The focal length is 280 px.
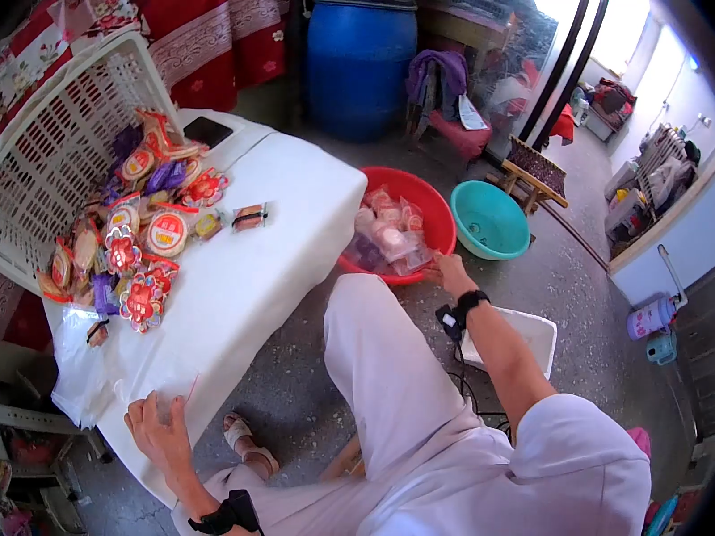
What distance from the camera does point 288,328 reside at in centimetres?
84.8

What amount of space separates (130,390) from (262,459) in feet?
1.463

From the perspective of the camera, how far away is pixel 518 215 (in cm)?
104.0

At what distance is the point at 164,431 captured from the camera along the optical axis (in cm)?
24.1

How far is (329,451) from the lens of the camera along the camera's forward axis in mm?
682

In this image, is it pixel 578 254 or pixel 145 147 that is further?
pixel 578 254

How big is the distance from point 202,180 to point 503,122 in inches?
53.35

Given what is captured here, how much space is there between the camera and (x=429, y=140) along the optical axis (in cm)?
114.0

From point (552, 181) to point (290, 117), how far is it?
128.7 cm

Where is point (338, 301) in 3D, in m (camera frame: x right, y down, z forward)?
(-0.032, 0.057, 0.462)

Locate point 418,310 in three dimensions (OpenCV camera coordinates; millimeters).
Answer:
(212, 144, 922)

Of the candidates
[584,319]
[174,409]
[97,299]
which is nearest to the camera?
[174,409]

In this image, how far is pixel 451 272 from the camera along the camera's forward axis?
0.520m

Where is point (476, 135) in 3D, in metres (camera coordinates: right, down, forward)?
(0.527, -0.584, 1.027)

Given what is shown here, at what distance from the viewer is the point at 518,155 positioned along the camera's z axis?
3.059 ft

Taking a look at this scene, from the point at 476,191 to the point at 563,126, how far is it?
0.836 meters

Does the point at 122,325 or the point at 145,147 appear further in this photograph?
the point at 145,147

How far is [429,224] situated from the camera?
1025mm

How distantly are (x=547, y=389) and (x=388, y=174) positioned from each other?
36.18 inches

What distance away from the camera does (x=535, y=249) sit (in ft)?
3.614

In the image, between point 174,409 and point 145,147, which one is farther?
point 145,147

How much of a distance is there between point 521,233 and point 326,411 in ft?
3.398

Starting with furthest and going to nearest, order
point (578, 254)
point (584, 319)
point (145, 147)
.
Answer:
1. point (578, 254)
2. point (584, 319)
3. point (145, 147)
